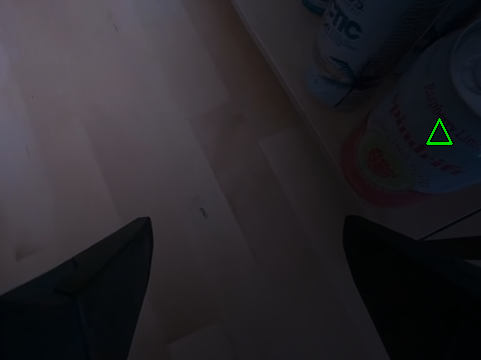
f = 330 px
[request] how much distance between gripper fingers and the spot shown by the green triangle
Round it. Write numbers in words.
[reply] four inches
